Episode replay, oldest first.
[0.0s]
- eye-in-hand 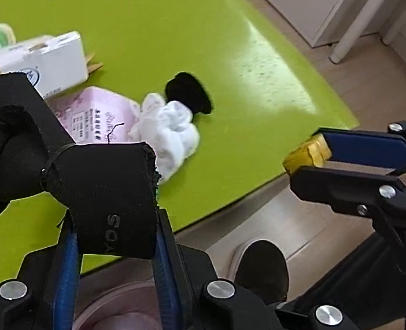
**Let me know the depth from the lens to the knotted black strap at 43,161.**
About 108mm.

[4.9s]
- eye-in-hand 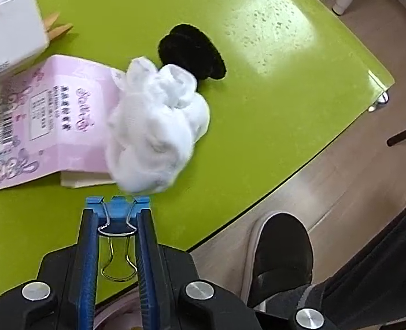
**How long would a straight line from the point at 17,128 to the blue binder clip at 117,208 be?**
About 68mm.

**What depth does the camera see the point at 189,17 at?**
About 228mm.

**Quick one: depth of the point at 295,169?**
About 201mm.

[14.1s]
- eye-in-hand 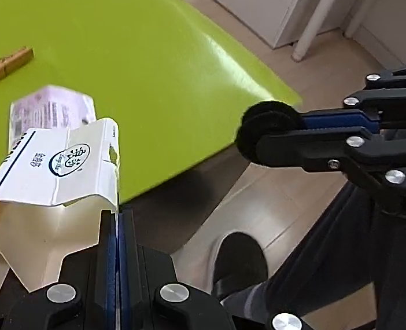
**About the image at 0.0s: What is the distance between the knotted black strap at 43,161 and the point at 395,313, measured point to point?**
About 381mm.

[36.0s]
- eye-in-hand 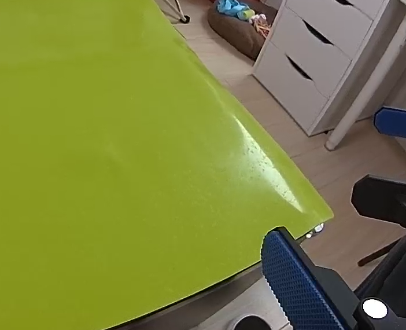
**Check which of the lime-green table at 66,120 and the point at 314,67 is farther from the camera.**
The point at 314,67.

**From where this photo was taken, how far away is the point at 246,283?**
About 458mm.

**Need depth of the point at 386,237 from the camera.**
About 1046mm.

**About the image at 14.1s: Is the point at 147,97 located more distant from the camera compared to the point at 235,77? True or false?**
False.

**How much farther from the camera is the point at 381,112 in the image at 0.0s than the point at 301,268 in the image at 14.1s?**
654mm.

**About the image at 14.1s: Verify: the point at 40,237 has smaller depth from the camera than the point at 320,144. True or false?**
True.

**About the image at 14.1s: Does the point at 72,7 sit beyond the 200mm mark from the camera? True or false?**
True.

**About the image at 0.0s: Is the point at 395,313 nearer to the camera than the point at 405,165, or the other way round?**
The point at 405,165.

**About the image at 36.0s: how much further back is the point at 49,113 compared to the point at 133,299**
About 95mm.

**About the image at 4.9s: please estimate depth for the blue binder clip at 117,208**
About 128mm.

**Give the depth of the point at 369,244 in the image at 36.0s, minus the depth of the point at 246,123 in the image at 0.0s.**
699mm.

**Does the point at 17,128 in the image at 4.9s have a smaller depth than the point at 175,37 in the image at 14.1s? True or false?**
True.

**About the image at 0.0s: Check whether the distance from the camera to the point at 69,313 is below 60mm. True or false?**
False.

